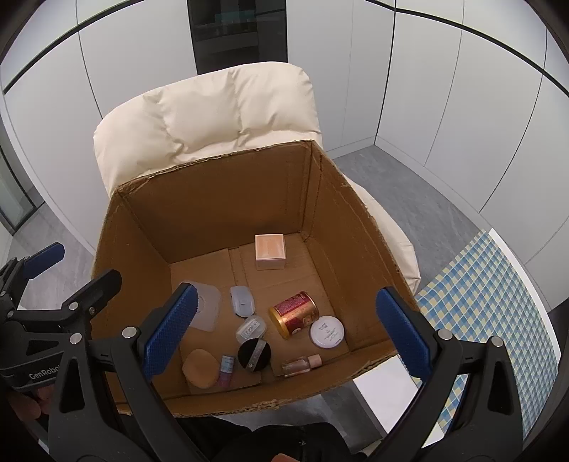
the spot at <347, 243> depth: 27.7 centimetres
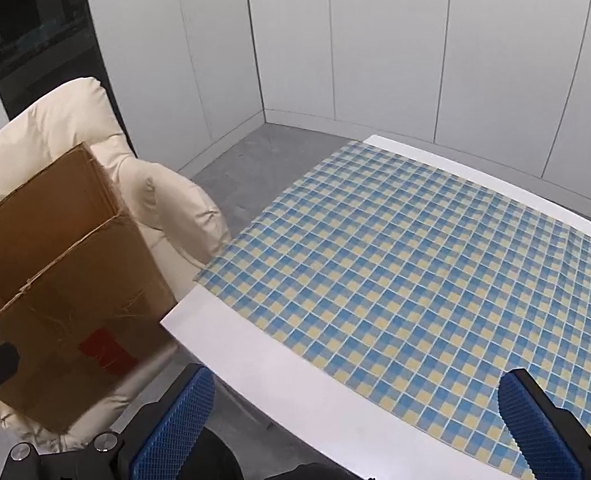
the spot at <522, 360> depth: 32.1 centimetres
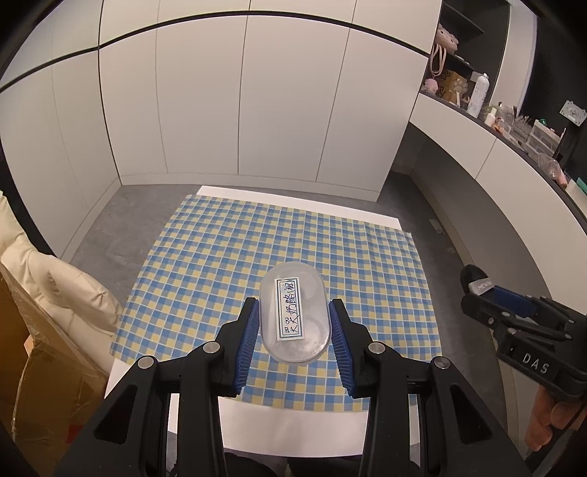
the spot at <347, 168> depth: 124.3 centimetres
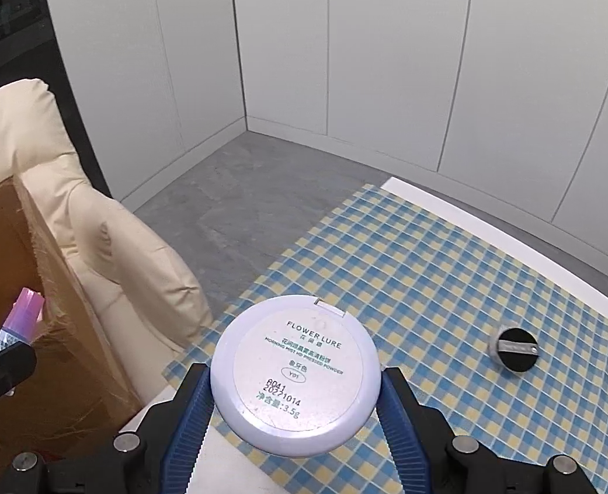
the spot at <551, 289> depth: 41.9 centimetres
